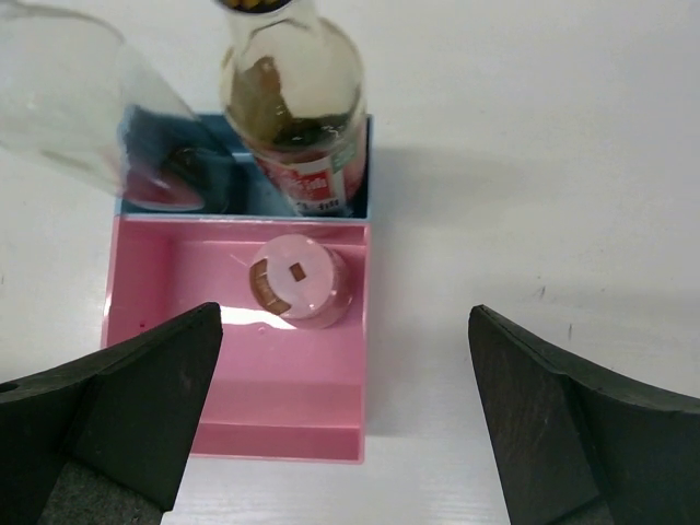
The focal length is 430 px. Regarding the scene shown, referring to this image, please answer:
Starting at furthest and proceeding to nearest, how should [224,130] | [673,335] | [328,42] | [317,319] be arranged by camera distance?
[673,335], [224,130], [317,319], [328,42]

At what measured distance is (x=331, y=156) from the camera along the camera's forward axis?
20.0 cm

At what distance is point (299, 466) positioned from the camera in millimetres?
327

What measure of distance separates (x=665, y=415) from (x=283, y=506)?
0.332 m

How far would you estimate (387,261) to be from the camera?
0.347 m

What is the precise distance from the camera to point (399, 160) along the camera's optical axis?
0.358 meters

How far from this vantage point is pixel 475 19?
0.373 meters

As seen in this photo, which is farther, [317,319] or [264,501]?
[264,501]

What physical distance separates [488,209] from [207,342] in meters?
0.274

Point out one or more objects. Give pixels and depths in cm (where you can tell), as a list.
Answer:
- tall clear red-labelled bottle (293, 98)
- small pink-capped jar (296, 281): 23.4 cm
- blue shallow tray (253, 188): 35.0 cm

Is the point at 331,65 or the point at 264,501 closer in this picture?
the point at 331,65

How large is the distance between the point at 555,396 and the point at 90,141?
0.660 feet

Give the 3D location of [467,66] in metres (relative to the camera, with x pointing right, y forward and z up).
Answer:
(0.093, 0.368, 0.166)

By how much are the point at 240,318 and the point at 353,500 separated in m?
0.164

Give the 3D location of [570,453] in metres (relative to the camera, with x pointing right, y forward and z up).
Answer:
(0.038, 0.076, -0.035)

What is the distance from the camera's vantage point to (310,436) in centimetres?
30.4

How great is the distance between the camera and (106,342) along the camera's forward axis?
10.51 inches

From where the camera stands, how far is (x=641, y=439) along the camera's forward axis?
5.7cm
